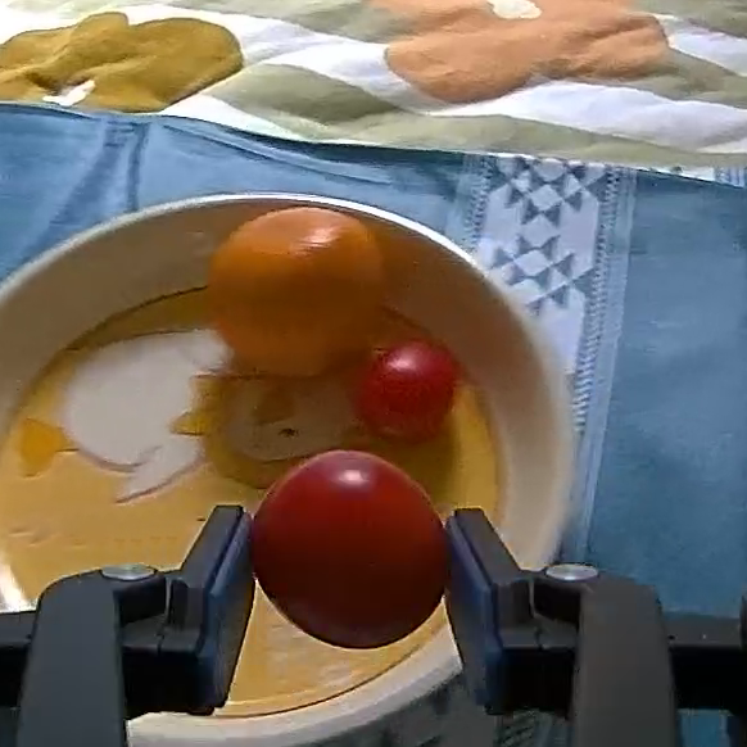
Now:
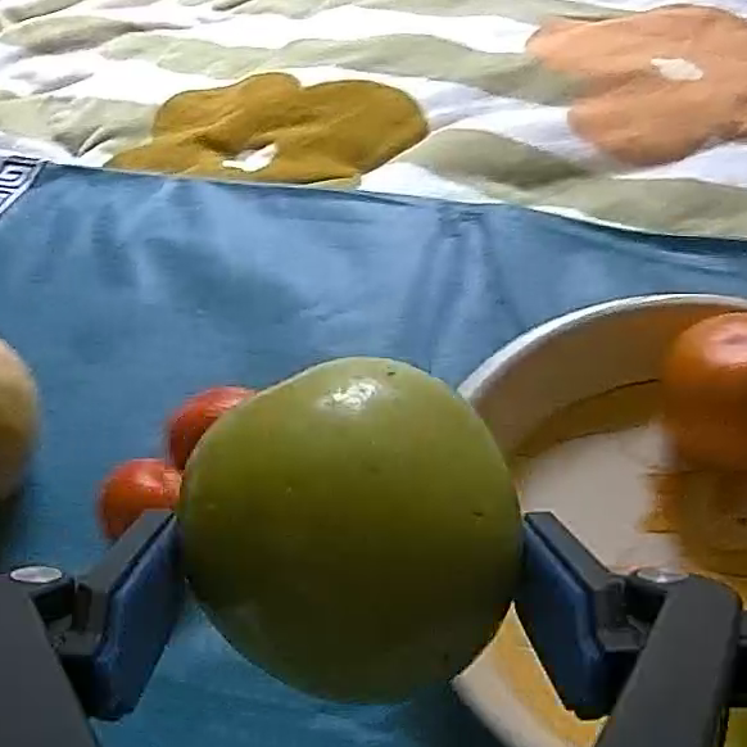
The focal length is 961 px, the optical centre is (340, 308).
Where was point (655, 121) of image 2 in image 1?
[476, 58]
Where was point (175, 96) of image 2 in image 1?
[15, 36]
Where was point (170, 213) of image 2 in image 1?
out of view
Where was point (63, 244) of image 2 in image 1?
out of view
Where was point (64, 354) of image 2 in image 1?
out of view
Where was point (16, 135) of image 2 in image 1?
out of view
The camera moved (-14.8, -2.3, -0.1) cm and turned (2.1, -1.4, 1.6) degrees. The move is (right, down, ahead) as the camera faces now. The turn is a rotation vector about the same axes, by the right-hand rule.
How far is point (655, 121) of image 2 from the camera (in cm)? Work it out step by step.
Same point in image 1: (476, 58)
Lens distortion: too large to triangulate
Estimated depth ~ 81.6 cm
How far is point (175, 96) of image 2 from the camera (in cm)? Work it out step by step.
Same point in image 1: (15, 36)
Lens distortion: too large to triangulate
Estimated depth ~ 92.3 cm
